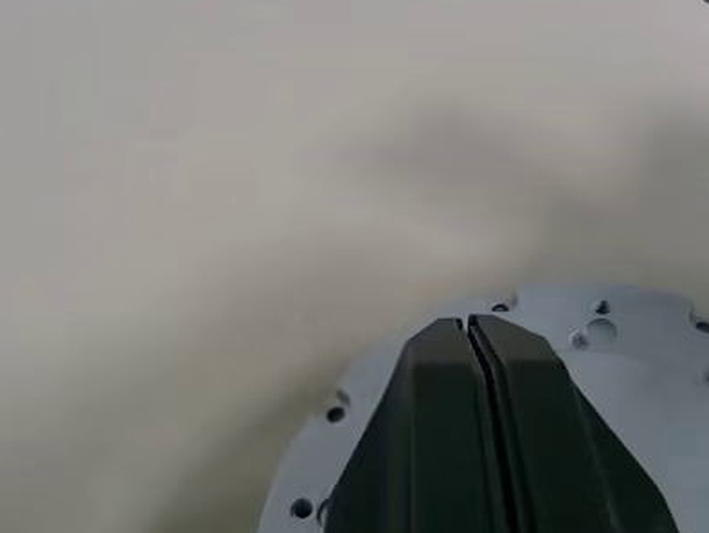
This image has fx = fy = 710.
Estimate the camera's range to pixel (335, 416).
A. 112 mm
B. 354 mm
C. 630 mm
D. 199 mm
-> A.
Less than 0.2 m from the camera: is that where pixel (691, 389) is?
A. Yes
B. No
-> A.
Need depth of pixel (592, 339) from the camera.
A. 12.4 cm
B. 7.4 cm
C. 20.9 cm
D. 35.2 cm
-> A.
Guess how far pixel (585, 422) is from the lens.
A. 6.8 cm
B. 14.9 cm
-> A.
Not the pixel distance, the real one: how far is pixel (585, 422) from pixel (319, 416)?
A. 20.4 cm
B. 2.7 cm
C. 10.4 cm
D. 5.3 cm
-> D.
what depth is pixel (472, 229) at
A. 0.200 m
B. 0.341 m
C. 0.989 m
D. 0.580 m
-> A.
